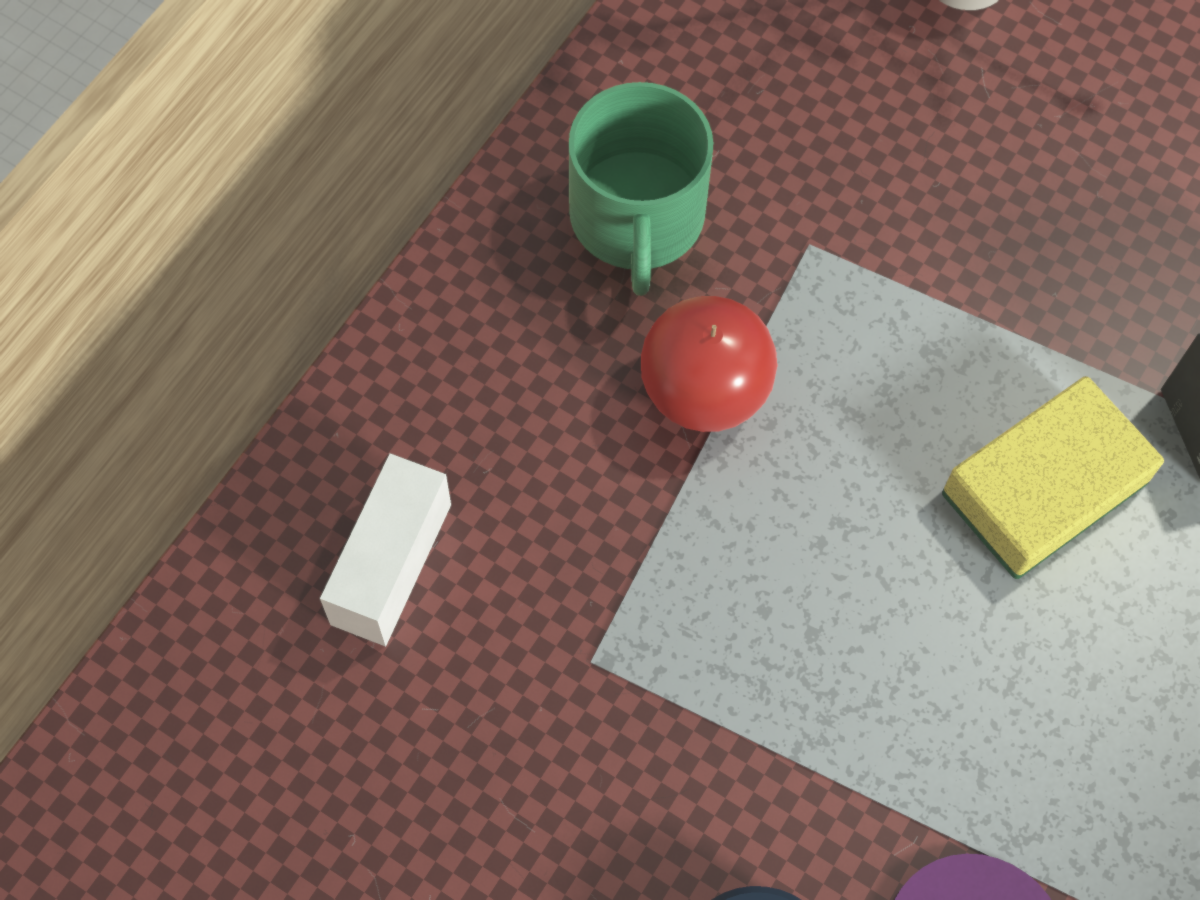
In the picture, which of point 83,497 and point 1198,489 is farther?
point 83,497

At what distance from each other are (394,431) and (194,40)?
10.17 inches

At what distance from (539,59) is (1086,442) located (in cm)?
73.3

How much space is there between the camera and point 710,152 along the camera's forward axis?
1074 millimetres

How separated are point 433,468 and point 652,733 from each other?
20.1 cm

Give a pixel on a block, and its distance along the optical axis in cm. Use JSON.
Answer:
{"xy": [386, 550], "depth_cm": 100.6}

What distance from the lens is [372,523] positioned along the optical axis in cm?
101.2

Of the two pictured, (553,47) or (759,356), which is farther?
(553,47)

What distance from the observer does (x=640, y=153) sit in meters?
1.157

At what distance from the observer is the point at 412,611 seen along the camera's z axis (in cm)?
104.0

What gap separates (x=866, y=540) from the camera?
1.059 metres

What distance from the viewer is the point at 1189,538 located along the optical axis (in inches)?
41.78

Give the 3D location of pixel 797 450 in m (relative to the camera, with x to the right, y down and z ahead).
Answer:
(0.115, 0.000, 1.080)

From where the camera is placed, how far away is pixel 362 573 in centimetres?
100.1

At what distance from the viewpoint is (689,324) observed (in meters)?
1.034

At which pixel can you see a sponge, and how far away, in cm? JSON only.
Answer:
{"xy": [1051, 476], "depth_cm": 103.7}

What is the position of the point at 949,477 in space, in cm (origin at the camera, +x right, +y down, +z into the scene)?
(19.8, 1.6, 104.7)

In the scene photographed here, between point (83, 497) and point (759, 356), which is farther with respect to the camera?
point (83, 497)

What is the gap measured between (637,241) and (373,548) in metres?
0.232
